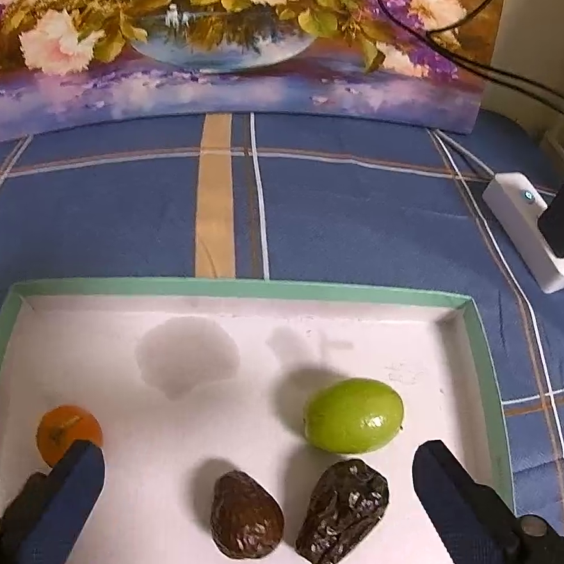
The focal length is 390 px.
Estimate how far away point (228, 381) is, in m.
0.21
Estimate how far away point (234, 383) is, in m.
0.21
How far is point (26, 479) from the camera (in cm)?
18.0
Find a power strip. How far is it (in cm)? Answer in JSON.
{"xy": [533, 234], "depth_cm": 25.9}
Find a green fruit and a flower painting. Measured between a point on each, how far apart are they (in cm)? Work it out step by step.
Green fruit: pixel (354, 415), depth ≈ 17.5 cm
Flower painting: pixel (218, 10), depth ≈ 25.5 cm
Difference across the image ≈ 32.7 cm
Depth difference = 25.5 - 17.5 = 8.0 cm
Distance = √(difference across the image² + depth difference²) = √(32.7² + 8.0²) = 33.7 cm
